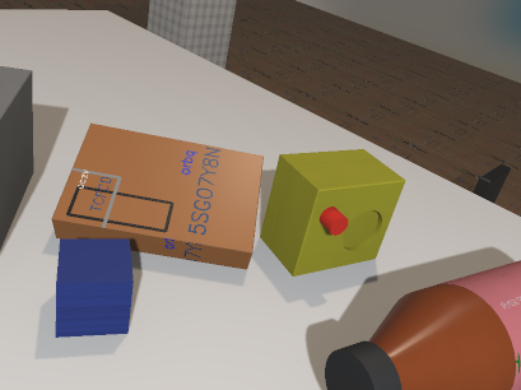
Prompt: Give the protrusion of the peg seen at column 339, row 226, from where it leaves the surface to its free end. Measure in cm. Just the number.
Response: 1

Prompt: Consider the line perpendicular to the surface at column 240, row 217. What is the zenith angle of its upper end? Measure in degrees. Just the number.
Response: 23

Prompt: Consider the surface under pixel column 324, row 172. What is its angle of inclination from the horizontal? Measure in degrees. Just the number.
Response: 0

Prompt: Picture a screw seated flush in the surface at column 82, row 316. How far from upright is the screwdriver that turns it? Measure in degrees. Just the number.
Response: 90

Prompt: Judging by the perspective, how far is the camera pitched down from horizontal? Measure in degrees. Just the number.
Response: 29

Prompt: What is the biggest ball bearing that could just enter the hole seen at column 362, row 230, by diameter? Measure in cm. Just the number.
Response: 3

